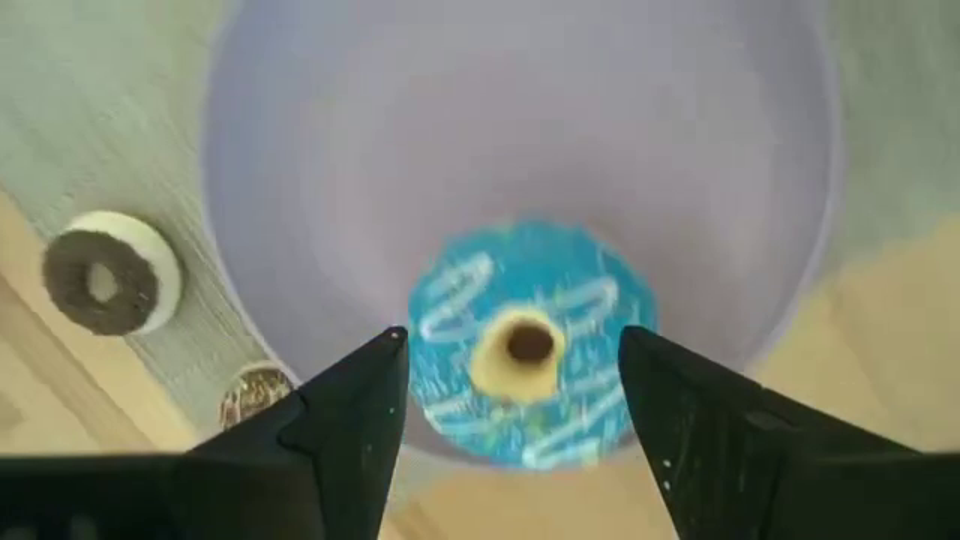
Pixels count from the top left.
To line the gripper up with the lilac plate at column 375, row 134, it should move 0.047 m to the left and 0.041 m up.
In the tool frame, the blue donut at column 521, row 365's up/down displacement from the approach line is 0.029 m down.
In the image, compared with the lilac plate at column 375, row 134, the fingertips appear lower.
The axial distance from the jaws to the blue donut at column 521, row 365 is 0.044 m.
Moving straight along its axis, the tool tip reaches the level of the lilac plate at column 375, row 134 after 0.084 m.
